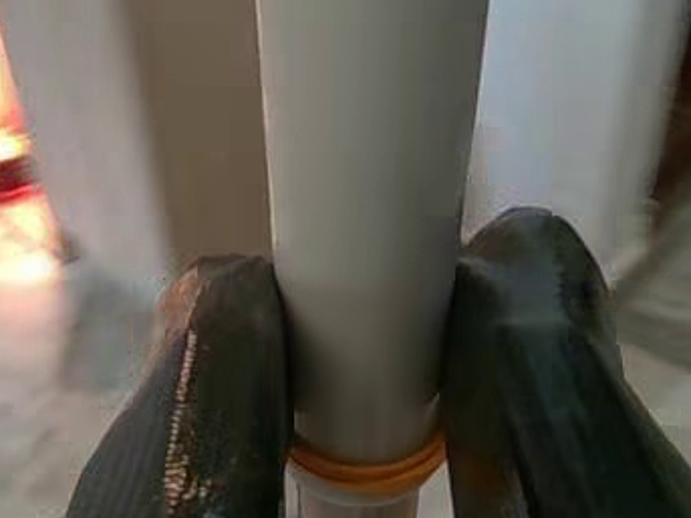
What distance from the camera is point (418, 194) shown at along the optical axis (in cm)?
8.1

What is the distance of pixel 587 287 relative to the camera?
0.096m

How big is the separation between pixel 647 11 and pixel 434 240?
102.3 cm

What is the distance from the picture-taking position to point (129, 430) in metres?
0.069

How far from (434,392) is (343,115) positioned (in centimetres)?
3.9

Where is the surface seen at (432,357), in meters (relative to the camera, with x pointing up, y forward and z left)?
(-0.011, 0.095, -0.010)

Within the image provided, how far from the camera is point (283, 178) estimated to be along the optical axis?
81mm

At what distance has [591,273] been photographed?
4.02 inches

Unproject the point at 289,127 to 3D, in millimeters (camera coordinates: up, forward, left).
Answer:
(12, 77, 5)

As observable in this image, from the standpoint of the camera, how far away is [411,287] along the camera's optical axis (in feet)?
0.284

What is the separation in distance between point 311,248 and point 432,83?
0.021 metres

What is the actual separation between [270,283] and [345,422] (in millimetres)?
18

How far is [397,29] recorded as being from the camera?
0.070m

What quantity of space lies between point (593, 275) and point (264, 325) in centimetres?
4.4

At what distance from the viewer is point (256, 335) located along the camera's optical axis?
7.9 centimetres

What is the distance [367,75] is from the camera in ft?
0.237

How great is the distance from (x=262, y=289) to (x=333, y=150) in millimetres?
19

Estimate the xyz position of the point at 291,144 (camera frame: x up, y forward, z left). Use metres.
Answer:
(0.011, 0.078, 0.005)
